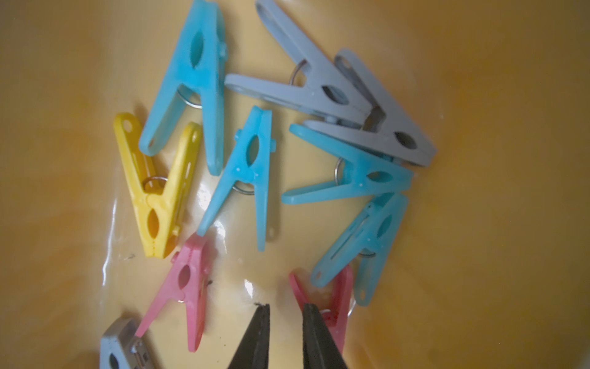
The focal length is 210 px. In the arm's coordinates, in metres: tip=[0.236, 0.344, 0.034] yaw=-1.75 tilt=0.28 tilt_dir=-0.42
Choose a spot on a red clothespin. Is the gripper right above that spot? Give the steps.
Red clothespin: at (343, 294)
Going straight down, the gripper lands at: (285, 293)
Error right in the image ≈ 0.029 m
Error up in the image ≈ 0.002 m
Image right, in the arm's axes = (cos(yaw), sin(yaw)) = (cos(-1.75), sin(-1.75)) = (-0.178, -0.984)
Image up, in the arm's axes = (-sin(yaw), cos(yaw)) = (0.984, -0.178)
Move = error right * image right + error up * image up = 0.029 * (-0.178, -0.984) + 0.002 * (0.984, -0.178) = (-0.003, -0.029) m
New position = tip + move = (0.236, 0.344) + (-0.003, -0.029) = (0.233, 0.315) m
Length of the move = sqrt((-0.003)^2 + (-0.029)^2) = 0.029 m
Lined up (within 0.02 m)? 0.029 >= 0.02, so no
